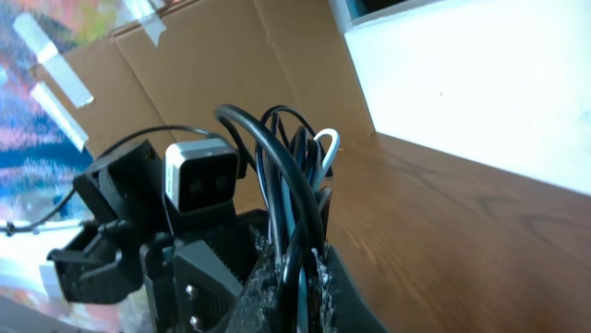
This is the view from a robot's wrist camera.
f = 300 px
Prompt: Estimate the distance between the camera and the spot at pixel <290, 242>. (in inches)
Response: 3.4

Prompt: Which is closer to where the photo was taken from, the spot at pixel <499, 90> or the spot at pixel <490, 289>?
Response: spot at pixel <490, 289>

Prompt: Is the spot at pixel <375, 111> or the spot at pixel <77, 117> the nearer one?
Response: spot at pixel <77, 117>

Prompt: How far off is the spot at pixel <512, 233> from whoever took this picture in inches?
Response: 19.4

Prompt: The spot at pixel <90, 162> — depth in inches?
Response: 32.3

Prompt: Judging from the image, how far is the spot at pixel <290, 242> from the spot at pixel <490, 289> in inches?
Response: 18.7

